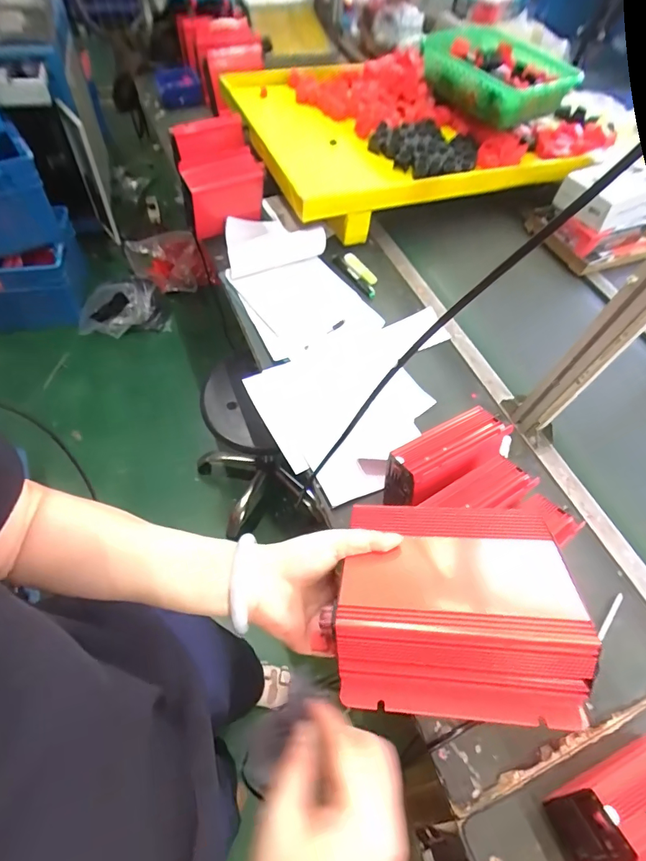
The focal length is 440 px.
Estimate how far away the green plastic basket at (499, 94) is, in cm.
106.9
